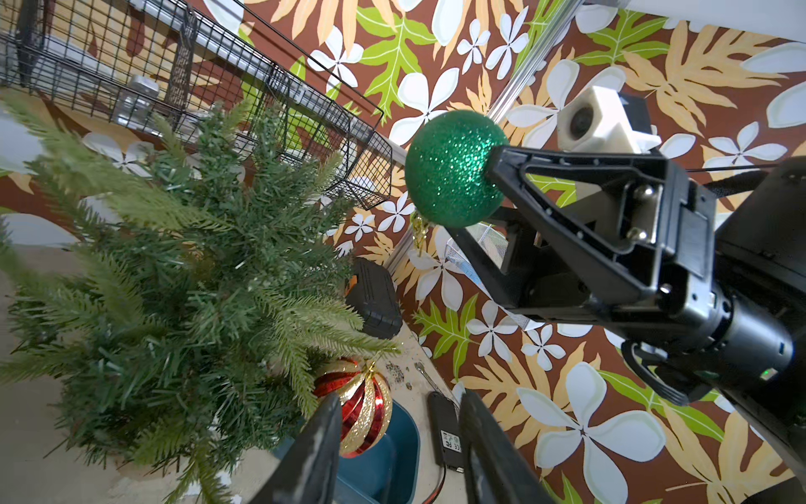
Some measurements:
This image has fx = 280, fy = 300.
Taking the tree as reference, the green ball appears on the right side in the photo.
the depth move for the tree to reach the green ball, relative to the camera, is closer
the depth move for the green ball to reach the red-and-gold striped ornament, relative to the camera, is farther
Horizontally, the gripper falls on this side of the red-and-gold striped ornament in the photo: right
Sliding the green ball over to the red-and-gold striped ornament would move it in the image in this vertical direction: down.
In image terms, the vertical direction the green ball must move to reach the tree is down.
